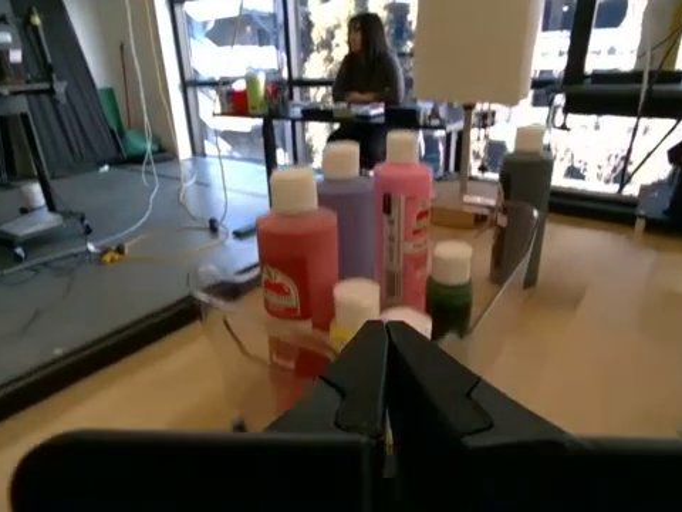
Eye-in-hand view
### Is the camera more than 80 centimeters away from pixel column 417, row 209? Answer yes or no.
No.

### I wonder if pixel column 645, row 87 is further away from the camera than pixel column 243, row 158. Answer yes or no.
No.

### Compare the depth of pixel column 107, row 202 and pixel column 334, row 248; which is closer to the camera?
Pixel column 334, row 248.

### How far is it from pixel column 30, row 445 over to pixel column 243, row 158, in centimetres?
455.2 centimeters.

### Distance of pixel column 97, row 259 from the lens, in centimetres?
268.4 centimeters.

